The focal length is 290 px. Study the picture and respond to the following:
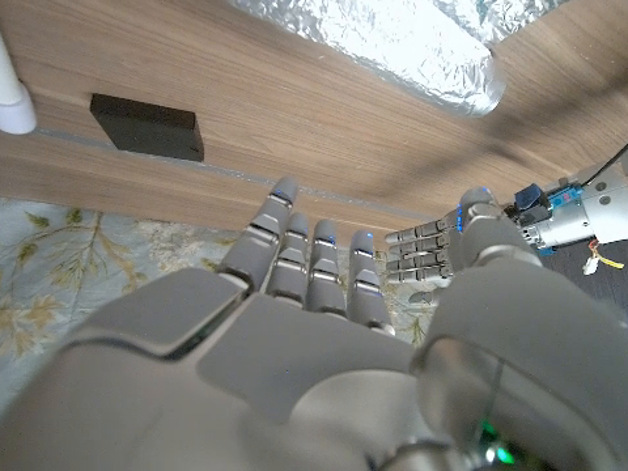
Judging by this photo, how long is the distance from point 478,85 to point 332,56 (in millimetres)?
129

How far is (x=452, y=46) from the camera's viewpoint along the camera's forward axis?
8.11 inches

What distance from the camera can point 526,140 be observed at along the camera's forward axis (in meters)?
0.355

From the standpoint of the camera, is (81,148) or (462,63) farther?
(81,148)

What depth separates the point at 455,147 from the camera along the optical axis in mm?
377

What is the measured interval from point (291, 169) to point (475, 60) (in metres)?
0.287

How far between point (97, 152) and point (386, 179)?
405mm

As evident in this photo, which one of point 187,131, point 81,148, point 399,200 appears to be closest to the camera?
point 187,131

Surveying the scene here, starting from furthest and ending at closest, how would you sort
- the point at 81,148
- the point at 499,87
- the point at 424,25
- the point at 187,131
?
the point at 81,148, the point at 187,131, the point at 499,87, the point at 424,25

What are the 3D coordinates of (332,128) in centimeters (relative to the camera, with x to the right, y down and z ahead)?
(2.6, -12.0, 35.9)

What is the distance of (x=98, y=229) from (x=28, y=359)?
0.723 ft

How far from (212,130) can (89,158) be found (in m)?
0.203

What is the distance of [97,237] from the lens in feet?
2.054

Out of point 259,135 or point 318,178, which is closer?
point 259,135

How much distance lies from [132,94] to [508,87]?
38.9cm

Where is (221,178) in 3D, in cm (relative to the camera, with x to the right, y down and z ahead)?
(-13.9, -8.2, 48.7)

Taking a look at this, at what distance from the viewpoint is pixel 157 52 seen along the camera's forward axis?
0.286m

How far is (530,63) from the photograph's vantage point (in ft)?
0.833

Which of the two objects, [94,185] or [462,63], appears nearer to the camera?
[462,63]

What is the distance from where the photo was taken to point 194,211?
2.022 feet

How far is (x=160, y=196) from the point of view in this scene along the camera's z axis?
1.839 feet

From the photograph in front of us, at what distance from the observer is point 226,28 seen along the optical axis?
256 mm

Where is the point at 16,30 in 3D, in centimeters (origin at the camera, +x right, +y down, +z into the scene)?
(-23.5, -15.1, 28.0)
